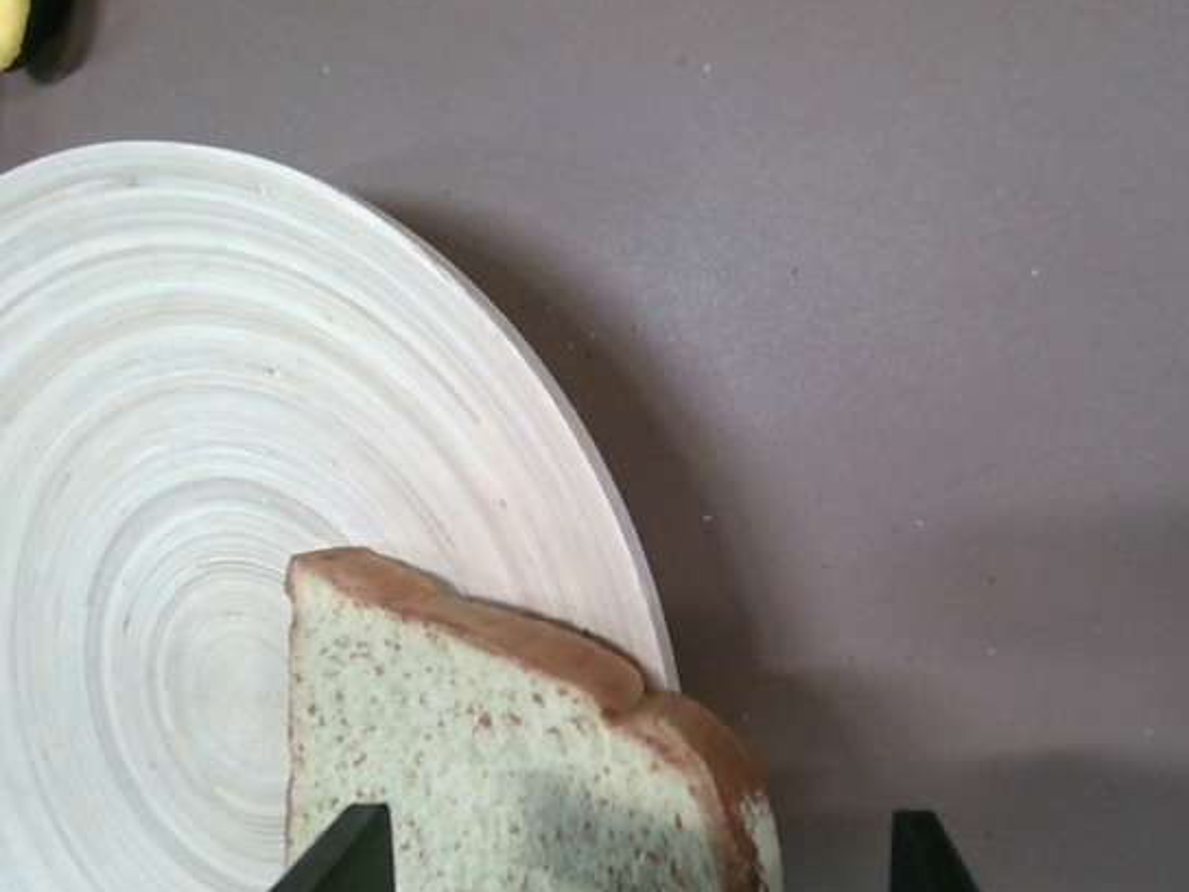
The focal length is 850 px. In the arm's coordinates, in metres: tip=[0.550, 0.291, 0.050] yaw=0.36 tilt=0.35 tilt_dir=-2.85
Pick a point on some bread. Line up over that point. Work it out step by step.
Bread: at (527, 847)
Spot straight below the gripper: (649, 827)
Offset right in the picture ≈ -0.028 m
Offset up in the picture ≈ -0.008 m
Picture right, in the arm's axes = (cos(yaw), sin(yaw)) = (cos(0.36), sin(0.36)) = (0.936, 0.352)
Picture up, in the arm's axes = (-sin(yaw), cos(yaw)) = (-0.352, 0.936)
Move = offset right × picture right + offset up × picture up = -0.028 × (0.936, 0.352) + (-0.008) × (-0.352, 0.936) = (-0.023, -0.017) m
Goal = tip + move = (0.550, 0.291) + (-0.023, -0.017) = (0.527, 0.274) m
Length of the move = √((-0.023)² + (-0.017)²) = 0.029 m
Lined up before moving (within 0.02 m)? 0.029 ≥ 0.02, so no
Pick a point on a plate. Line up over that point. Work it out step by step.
Plate: at (199, 495)
Spot straight below the gripper: (649, 827)
Offset right in the picture ≈ -0.146 m
Offset up in the picture ≈ 0.061 m
Picture right, in the arm's axes = (cos(yaw), sin(yaw)) = (cos(0.36), sin(0.36)) = (0.936, 0.352)
Picture up, in the arm's axes = (-sin(yaw), cos(yaw)) = (-0.352, 0.936)
Move = offset right × picture right + offset up × picture up = -0.146 × (0.936, 0.352) + 0.061 × (-0.352, 0.936) = (-0.158, 0.006) m
Goal = tip + move = (0.550, 0.291) + (-0.158, 0.006) = (0.392, 0.297) m
Length of the move = √((-0.158)² + 0.006²) = 0.158 m
Lined up before moving (within 0.02 m)? 0.158 ≥ 0.02, so no
